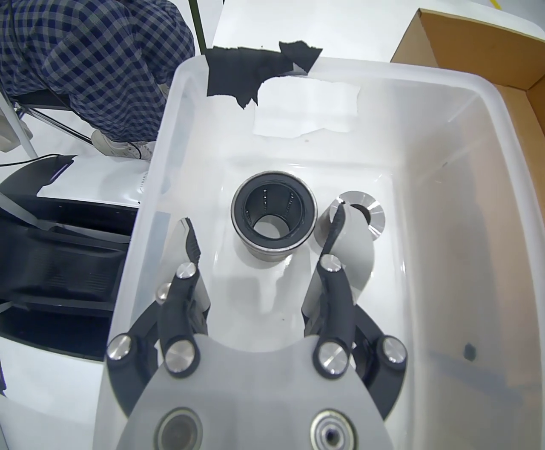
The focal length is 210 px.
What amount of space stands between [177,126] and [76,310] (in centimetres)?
58.3

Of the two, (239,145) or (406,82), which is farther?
(239,145)

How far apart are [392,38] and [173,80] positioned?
1.052 ft

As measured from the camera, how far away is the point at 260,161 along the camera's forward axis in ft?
0.67

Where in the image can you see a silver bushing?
(364,208)

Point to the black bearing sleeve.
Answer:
[273, 214]

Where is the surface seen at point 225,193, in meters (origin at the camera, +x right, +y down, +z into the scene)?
(-0.039, -0.022, 0.197)

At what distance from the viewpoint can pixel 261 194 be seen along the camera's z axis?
0.13 m

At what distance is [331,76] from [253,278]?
156mm

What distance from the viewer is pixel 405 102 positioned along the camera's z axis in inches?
4.99

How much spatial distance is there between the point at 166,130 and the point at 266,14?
307mm

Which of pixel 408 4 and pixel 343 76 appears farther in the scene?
pixel 408 4

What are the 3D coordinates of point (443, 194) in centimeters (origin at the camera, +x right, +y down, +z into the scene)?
(13.0, -1.5, 14.1)

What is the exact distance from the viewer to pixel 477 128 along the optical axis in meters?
0.11

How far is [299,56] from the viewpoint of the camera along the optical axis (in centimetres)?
11.1

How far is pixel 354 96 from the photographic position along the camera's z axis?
0.13 m

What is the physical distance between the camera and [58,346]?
0.37 m

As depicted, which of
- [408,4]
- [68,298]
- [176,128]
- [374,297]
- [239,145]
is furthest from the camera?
[68,298]

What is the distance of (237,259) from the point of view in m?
0.18
